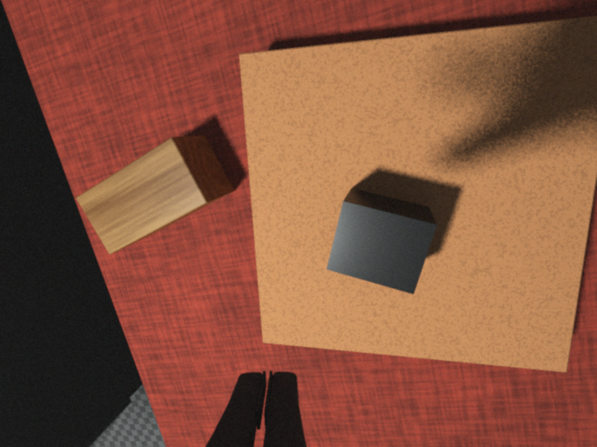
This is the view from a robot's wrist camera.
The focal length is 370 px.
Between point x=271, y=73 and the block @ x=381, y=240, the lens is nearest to the block @ x=381, y=240.
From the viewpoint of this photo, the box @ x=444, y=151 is 20 cm away.
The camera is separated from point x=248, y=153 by 23 cm.
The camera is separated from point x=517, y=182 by 20 cm.
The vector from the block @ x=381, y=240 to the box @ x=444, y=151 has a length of 6 cm.
